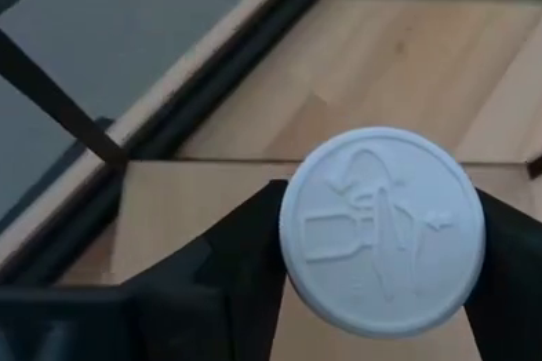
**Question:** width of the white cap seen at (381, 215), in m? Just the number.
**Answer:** 0.038

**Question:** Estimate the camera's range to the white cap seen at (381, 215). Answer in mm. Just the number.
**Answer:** 83

